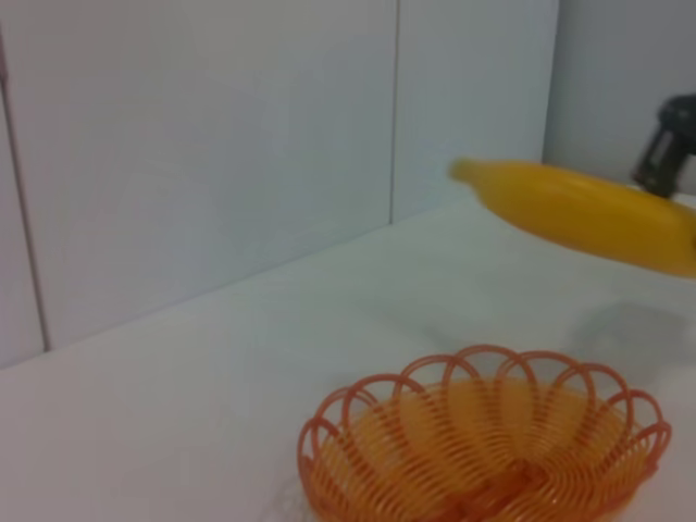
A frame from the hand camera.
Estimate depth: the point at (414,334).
Looks like 19 in.
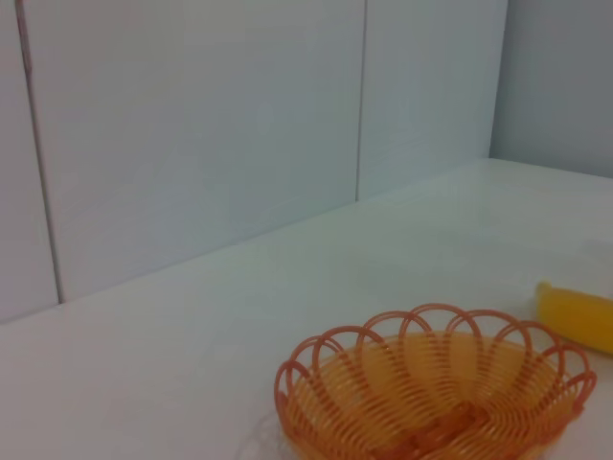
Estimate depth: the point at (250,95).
Looks like 22 in.
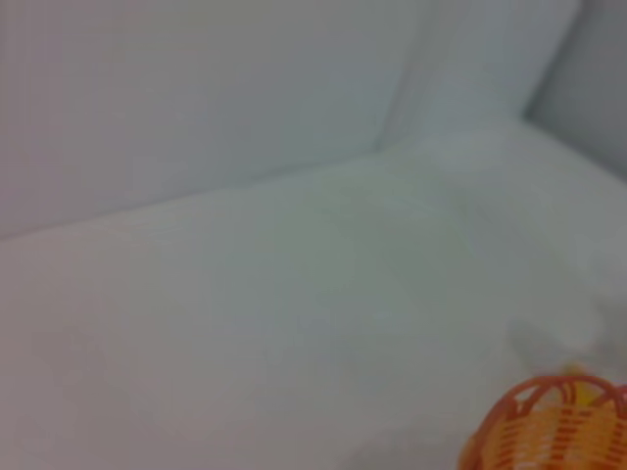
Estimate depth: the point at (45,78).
Looks like 13 in.
